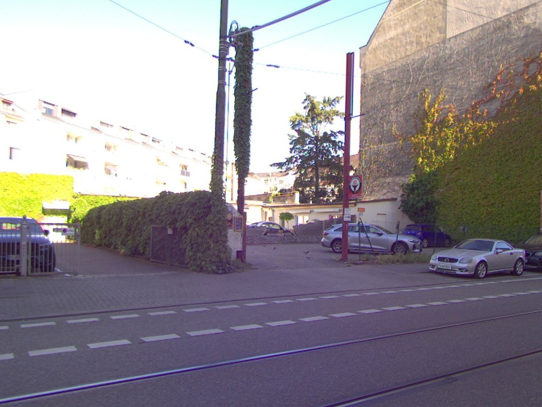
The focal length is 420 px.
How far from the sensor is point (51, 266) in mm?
10621

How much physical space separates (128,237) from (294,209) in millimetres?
21291

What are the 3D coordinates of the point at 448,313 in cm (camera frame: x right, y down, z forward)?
(318, 190, 777)

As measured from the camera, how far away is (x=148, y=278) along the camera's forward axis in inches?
423

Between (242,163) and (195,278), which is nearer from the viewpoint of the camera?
(195,278)

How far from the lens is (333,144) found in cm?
5305

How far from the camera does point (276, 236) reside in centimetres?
2789

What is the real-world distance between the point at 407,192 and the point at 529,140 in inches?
353

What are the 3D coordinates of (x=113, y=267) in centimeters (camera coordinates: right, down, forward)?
(-507, 197, 1313)

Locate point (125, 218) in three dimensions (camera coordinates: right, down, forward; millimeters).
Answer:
(-6493, 652, 18392)

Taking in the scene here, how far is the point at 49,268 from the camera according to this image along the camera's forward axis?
37.3 feet

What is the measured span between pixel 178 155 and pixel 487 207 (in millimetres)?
59145

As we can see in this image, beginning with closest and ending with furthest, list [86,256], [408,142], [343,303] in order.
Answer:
[343,303] → [86,256] → [408,142]

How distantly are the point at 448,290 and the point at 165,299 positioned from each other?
7082mm

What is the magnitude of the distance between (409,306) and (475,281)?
5931mm

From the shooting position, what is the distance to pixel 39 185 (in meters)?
32.3

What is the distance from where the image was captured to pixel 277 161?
2207 inches

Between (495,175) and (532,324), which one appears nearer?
(532,324)

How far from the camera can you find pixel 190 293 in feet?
30.8

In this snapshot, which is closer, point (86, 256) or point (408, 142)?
point (86, 256)

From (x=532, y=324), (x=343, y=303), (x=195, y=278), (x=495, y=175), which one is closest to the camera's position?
(x=532, y=324)

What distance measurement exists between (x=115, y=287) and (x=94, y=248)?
12.6 meters

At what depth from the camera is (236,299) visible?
9.03 metres
